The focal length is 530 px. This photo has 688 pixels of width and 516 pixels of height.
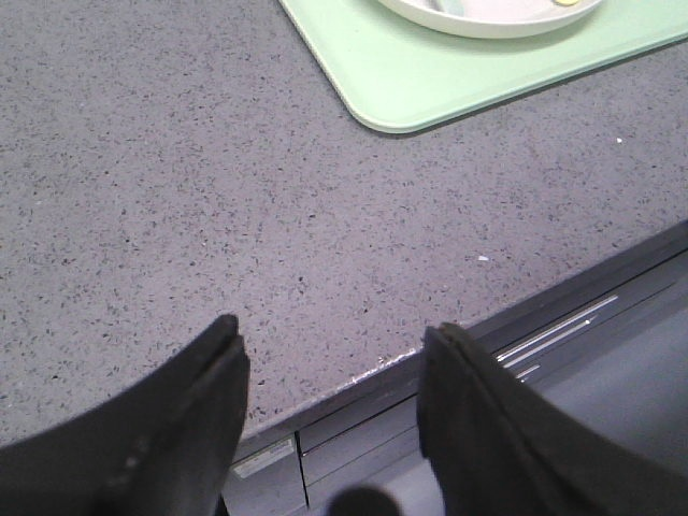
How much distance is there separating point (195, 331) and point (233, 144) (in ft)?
0.416

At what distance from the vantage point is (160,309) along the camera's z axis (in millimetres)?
277

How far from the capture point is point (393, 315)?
0.918ft

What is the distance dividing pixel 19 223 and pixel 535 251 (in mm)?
295

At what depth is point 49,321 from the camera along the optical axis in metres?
0.272

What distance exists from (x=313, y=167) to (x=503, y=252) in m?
0.126

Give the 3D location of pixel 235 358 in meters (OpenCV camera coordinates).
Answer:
(-0.022, 0.025, 0.105)

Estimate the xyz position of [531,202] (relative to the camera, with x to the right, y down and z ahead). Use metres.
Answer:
(0.113, -0.019, 0.322)

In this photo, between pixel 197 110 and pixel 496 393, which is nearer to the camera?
pixel 496 393

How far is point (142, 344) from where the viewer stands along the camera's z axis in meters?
0.267

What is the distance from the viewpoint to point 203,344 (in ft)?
0.330

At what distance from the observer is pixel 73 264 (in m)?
0.289

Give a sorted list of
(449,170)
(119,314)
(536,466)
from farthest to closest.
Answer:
(449,170) > (119,314) > (536,466)

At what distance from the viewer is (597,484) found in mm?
64

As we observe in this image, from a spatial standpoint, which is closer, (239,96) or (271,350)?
(271,350)

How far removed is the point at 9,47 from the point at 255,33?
17.4cm

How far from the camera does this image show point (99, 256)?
29.2cm

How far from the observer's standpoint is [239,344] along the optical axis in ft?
0.355

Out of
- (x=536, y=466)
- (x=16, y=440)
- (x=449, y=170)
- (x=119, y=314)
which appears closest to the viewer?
(x=536, y=466)

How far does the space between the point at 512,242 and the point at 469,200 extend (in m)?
0.036

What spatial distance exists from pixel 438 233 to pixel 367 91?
0.393ft

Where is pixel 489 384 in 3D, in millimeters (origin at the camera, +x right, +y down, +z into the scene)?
(24, 25, 89)

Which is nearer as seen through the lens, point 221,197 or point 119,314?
point 119,314
